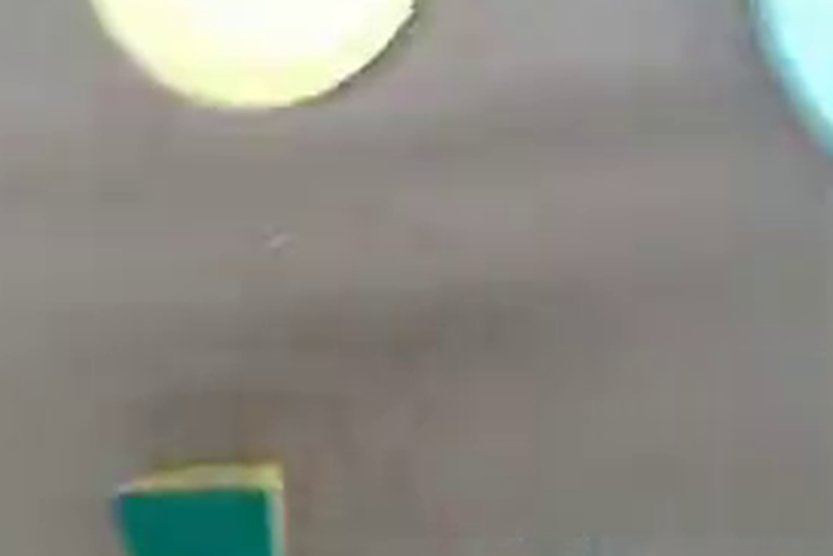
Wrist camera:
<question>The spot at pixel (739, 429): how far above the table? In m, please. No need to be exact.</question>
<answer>Roughly 0.00m.</answer>
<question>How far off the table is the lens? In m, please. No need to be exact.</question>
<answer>Roughly 0.46m.</answer>
